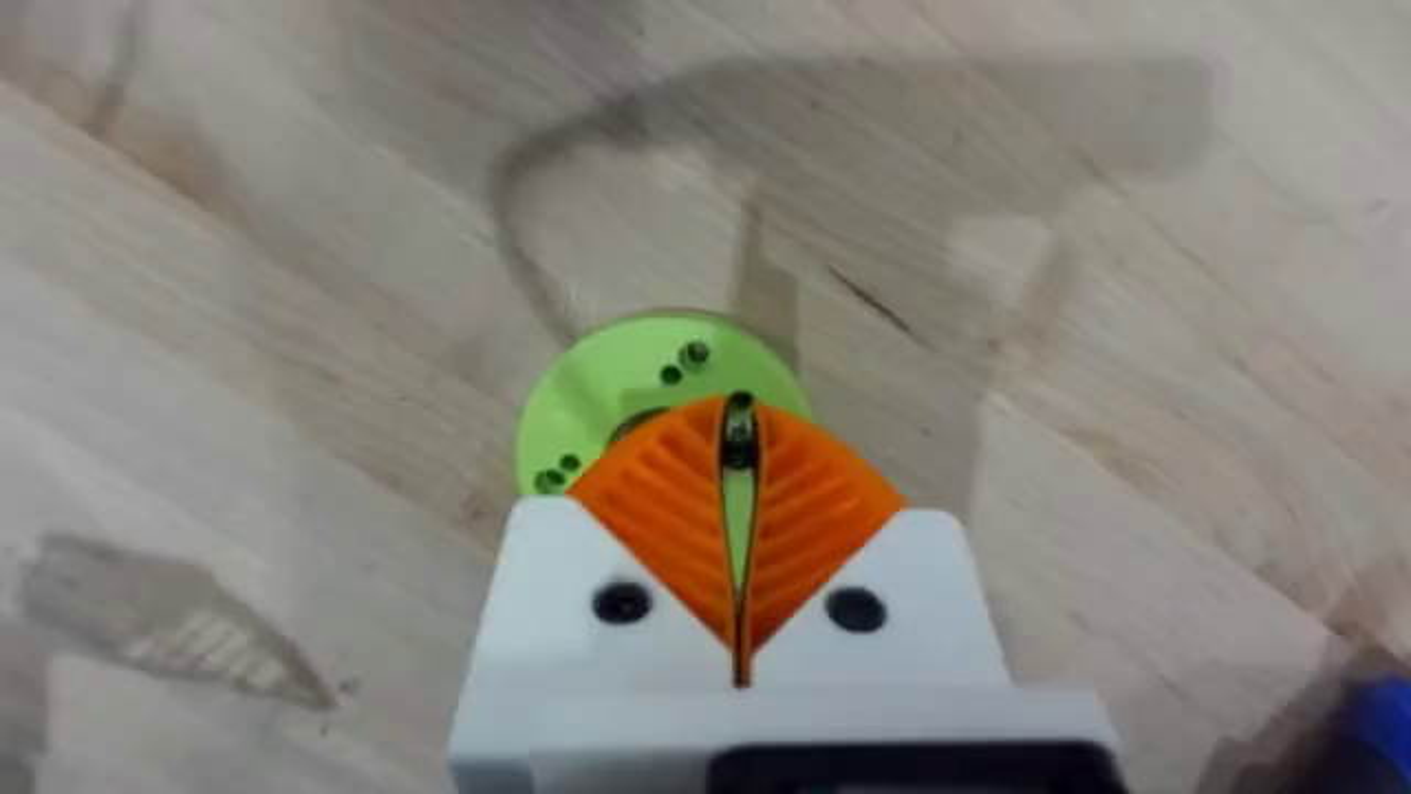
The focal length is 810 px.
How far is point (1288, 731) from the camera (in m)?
0.279
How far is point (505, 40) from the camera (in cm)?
22.3
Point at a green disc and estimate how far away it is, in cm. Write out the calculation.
Location: (664, 360)
Edges: (519, 426), (773, 351)
Apparent size = √((773 − 519)² + (426 − 351)²) = 265 px
Real size ≈ 7.7 cm
Depth = focal length × real size ÷ apparent size = 810 × 7.7 ÷ 265 = 23.5 cm
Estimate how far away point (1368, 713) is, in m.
0.256
